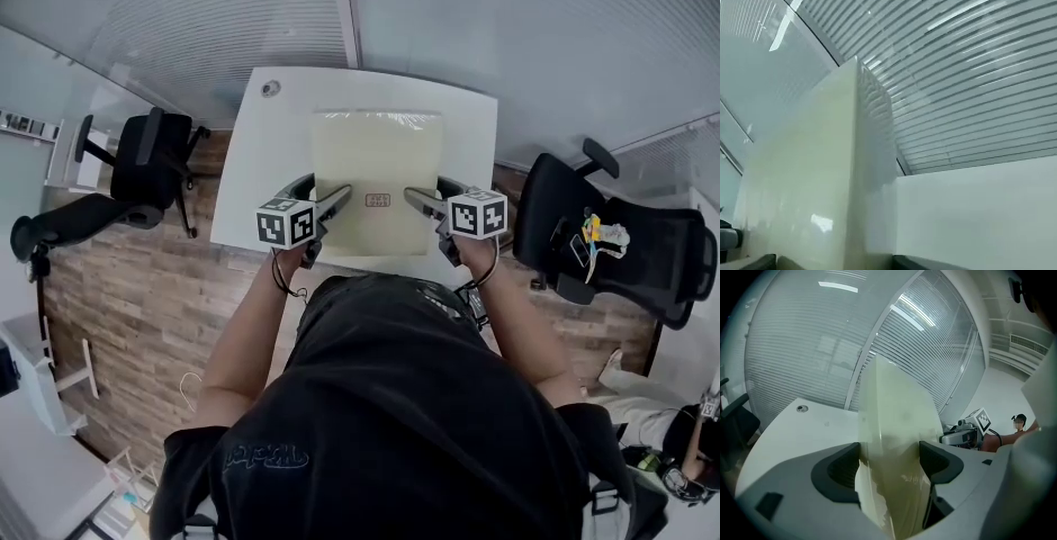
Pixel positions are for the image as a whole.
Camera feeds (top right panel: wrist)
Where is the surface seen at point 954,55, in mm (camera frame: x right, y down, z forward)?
(154, -179, 373)

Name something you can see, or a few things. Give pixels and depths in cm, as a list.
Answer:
- folder (823,177): 9.0 cm

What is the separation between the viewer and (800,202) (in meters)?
0.09

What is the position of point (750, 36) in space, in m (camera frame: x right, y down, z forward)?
(-0.533, -0.468, 0.495)

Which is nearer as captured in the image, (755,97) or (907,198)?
(907,198)

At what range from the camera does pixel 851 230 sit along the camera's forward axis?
69mm

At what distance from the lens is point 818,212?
0.08 m

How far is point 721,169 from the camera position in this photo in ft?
5.64

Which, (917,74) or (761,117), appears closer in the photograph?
(917,74)

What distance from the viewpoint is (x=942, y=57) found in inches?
15.24

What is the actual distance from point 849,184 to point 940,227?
0.974 ft

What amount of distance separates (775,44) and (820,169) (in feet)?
2.15

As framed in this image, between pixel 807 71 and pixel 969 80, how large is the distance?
489 millimetres

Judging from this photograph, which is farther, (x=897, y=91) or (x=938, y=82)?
(x=897, y=91)

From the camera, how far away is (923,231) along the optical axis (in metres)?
0.30

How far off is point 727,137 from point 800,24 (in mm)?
1755

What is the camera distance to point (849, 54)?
17.97 inches

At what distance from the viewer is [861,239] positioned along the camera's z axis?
7.0cm
